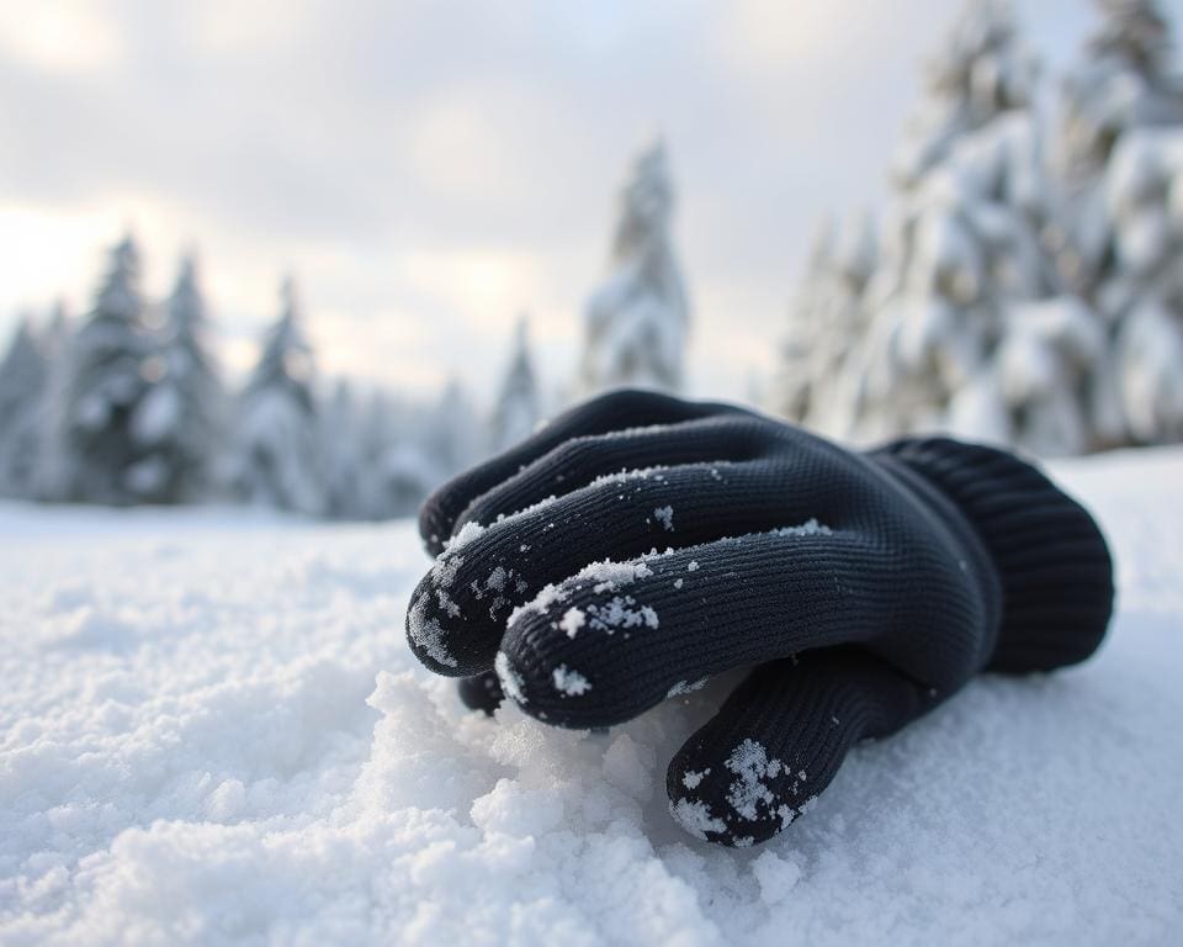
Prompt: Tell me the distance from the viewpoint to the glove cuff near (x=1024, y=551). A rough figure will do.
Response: 10 in

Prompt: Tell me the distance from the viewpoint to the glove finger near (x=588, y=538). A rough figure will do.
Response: 7 in

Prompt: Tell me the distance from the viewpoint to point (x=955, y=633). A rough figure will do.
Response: 8 in

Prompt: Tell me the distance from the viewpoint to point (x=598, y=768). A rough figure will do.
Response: 7 in

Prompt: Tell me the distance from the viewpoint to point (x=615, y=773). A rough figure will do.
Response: 7 in

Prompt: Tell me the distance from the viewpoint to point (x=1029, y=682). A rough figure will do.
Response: 10 in

